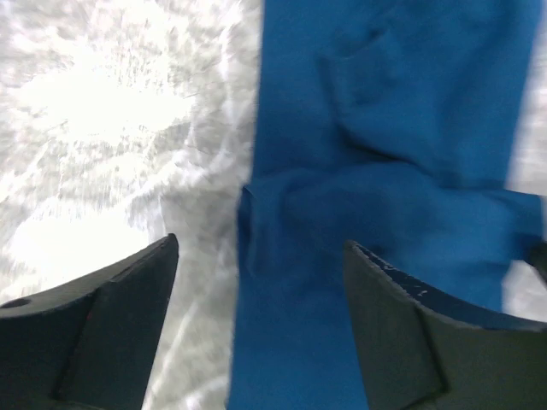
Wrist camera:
| depth to the surface at (214, 100) | 7.4 inches |
| depth to the surface at (56, 298) | 3.1 inches |
| depth to the surface at (209, 341) | 8.7 inches |
| depth to the surface at (102, 287) | 3.5 inches |
| depth to the surface at (152, 73) | 7.0 inches |
| depth to the surface at (116, 37) | 6.8 inches |
